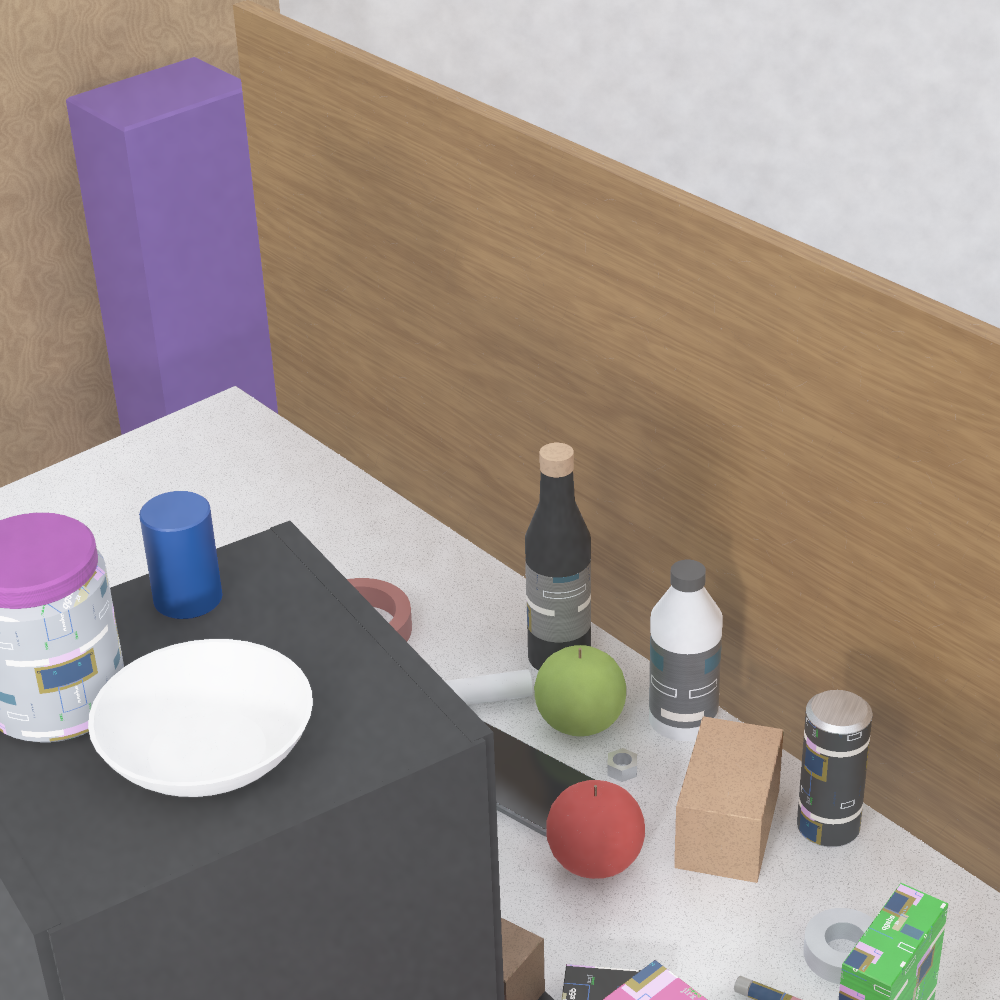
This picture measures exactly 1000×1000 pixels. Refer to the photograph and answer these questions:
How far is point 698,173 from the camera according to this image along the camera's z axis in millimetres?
3652

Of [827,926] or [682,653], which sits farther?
[682,653]

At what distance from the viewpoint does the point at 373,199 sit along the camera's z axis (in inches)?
78.27

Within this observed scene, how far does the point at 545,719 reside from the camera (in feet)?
5.65

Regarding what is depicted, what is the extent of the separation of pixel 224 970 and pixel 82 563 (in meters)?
0.25

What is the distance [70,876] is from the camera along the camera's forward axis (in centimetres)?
106.7

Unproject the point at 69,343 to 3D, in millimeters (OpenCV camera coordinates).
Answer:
(-609, -221, 2730)

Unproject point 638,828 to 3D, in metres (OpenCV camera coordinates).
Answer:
(0.112, 0.266, 1.566)

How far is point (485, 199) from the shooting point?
6.031 ft

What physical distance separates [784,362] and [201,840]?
2.381 ft

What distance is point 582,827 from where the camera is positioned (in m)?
1.55

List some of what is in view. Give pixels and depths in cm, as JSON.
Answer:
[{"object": "jar", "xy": [53, 627], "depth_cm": 110.7}, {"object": "bottle", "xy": [684, 655], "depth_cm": 167.3}]

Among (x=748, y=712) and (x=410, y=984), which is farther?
(x=748, y=712)

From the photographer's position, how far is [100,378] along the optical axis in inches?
109.92

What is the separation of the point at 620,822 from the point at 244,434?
0.80m

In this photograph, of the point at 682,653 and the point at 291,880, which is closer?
the point at 291,880

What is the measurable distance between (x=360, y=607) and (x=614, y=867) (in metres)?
0.42

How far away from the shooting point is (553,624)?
177.4 cm
